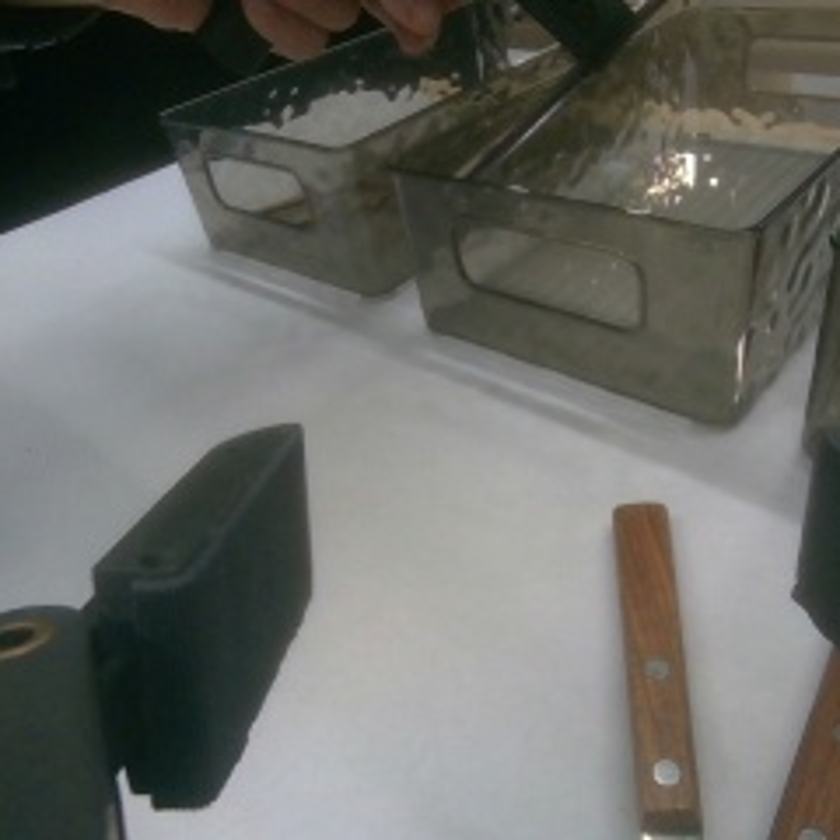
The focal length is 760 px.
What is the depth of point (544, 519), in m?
0.248
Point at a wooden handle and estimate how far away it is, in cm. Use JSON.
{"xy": [642, 533], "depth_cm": 22.4}
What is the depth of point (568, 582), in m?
0.227
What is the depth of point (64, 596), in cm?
24.9
